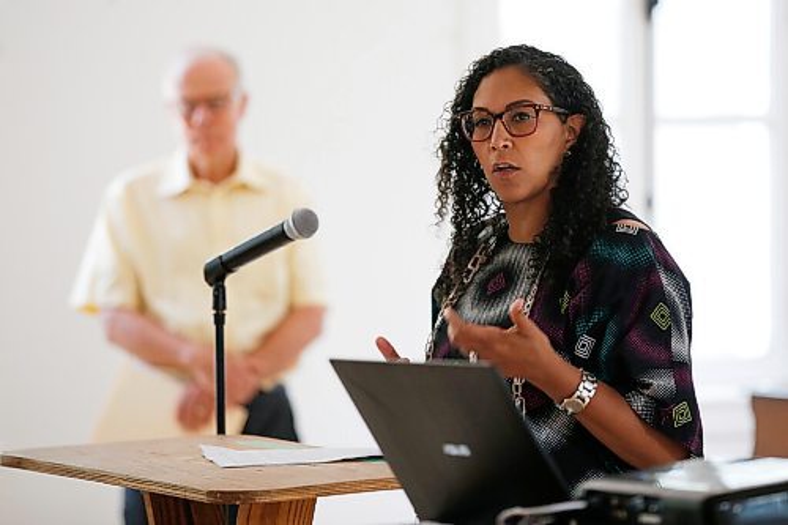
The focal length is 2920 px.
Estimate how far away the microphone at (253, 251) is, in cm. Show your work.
Edge pixels: (203, 273), (318, 216)
Actual span parallel to the image plane ≈ 24.4 cm
Apparent span = √((318 − 203)² + (273 − 216)²) = 128 px
Distance = focal length × actual span / apparent span = 2920 × 24.4 / 128 = 556.6 cm
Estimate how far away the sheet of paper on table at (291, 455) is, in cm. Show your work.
Edge pixels: (202, 455), (382, 457)
Actual span parallel to the image plane ≈ 30.8 cm
Apparent span = √((382 − 202)² + (457 − 455)²) = 180 px
Distance = focal length × actual span / apparent span = 2920 × 30.8 / 180 = 499.6 cm
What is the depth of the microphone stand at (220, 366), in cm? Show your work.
Edge pixels: (220, 279), (219, 434)
Actual span parallel to the image plane ≈ 31.0 cm
Apparent span = √((220 − 219)² + (434 − 279)²) = 155 px
Distance = focal length × actual span / apparent span = 2920 × 31.0 / 155 = 584.0 cm
